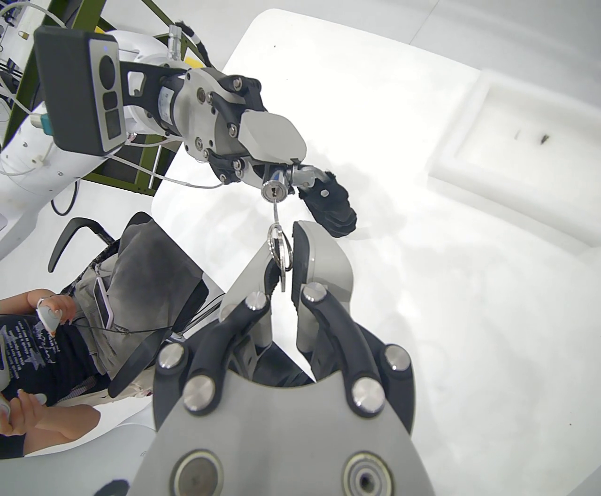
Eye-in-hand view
Give me the depth of point (x=111, y=435). [centimeters] Number only. 29.5
How much distance lies between point (x=428, y=287) and point (x=476, y=445), point to point (centimeters)? Number only. 25.2
Distance of point (x=395, y=133) from the lens (centimeters)? Number only. 38.0
Can you tell me which is farther away, point (x=134, y=408) or point (x=468, y=170)? point (x=134, y=408)
If I'm looking through this camera, how far away is point (x=476, y=445) (centimeters)? Number only. 30.2
please estimate depth for point (x=326, y=58)
[centimeters] Number only. 43.6
